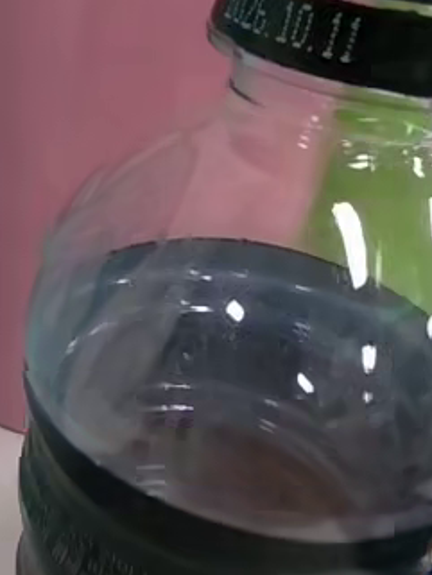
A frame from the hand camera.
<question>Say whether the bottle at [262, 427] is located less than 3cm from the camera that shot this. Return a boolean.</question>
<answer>false</answer>
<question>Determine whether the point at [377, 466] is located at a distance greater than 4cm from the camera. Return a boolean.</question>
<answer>true</answer>
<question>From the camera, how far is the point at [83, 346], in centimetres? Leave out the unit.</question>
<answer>8.6</answer>
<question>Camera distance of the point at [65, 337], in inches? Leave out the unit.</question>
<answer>3.5</answer>
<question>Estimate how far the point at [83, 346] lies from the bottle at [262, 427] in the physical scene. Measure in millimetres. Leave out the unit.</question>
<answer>24</answer>
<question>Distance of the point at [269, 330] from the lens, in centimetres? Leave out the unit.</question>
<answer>8.2</answer>
